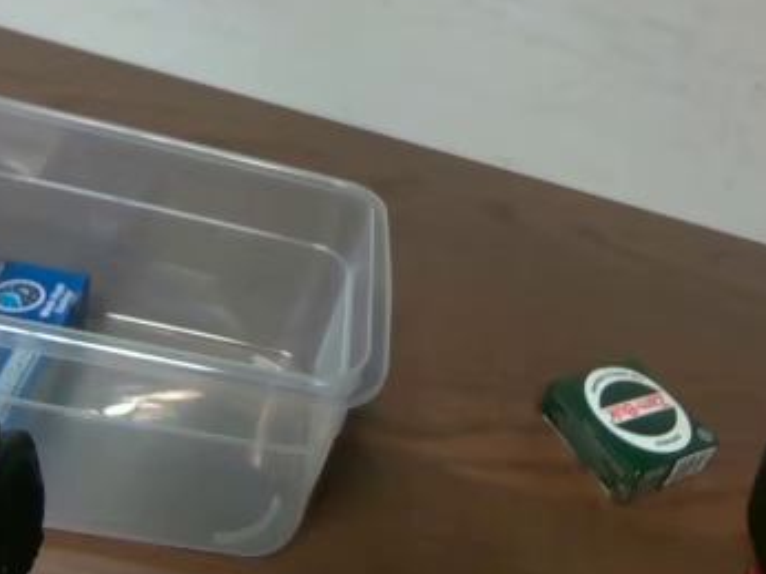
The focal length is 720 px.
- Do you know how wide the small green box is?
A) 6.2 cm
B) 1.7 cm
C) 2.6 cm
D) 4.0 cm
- A) 6.2 cm
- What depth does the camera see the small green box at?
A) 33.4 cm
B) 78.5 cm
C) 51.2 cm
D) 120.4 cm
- A) 33.4 cm
